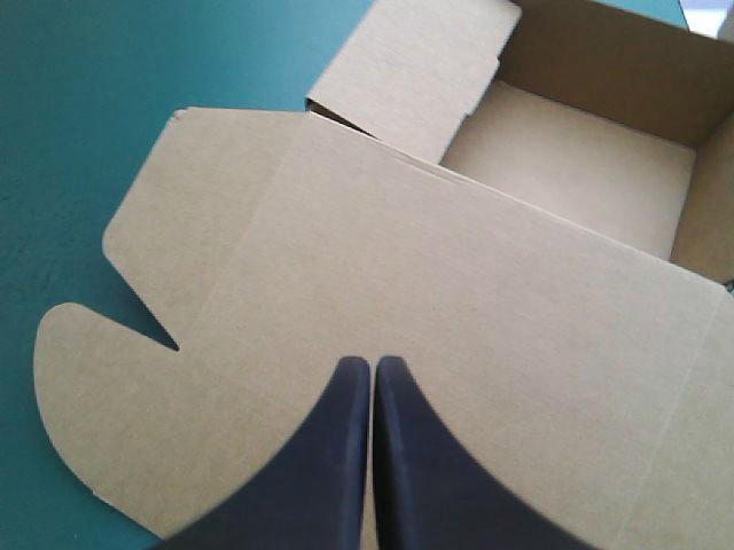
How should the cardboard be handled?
Gently, without bending or crushing it.
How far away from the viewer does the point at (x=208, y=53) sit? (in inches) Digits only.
21.8
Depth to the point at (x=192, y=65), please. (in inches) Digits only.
21.4
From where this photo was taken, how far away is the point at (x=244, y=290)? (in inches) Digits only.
14.8
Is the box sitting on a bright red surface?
No, the surface is dark teal.
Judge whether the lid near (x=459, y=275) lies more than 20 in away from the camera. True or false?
False.
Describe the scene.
An open brown cardboard box sits on a dark teal surface, with its broad flap spread toward the camera. The part of the inside that shows looks empty. Two dark, pointed gripper fingers reach in from the bottom edge.
